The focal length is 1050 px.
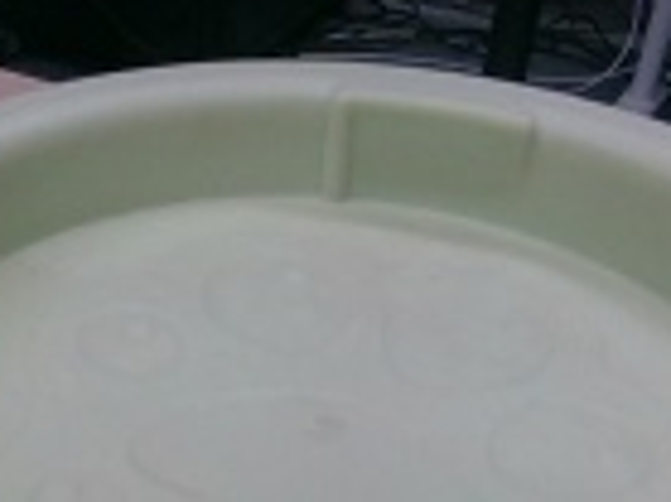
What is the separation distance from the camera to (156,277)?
0.12m

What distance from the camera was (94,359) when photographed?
10.1 cm

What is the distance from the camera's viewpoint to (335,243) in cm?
12.9

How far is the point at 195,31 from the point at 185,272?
1.70m

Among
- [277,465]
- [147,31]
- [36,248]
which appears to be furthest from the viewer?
[147,31]

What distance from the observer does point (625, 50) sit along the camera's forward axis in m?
2.03

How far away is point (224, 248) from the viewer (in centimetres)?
12.6

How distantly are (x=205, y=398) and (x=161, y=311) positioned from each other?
0.02 metres

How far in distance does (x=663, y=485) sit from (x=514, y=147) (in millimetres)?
48

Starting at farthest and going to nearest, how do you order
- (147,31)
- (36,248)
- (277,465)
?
(147,31) > (36,248) > (277,465)

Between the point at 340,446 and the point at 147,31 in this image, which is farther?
the point at 147,31

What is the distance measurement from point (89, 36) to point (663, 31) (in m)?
0.97

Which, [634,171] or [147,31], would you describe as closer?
[634,171]

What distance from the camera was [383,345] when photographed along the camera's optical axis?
110mm

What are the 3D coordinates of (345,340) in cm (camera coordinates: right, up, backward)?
(0.1, -0.9, -11.0)

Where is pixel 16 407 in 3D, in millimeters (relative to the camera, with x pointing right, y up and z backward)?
(-29, -14, -93)

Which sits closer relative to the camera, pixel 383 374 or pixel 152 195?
pixel 383 374

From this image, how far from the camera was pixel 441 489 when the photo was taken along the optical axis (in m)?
0.09

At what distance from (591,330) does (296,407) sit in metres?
0.03

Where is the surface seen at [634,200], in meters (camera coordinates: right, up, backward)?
(0.032, 0.005, -0.121)

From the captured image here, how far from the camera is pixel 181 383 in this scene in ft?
0.33

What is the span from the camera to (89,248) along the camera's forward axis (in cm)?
12.1
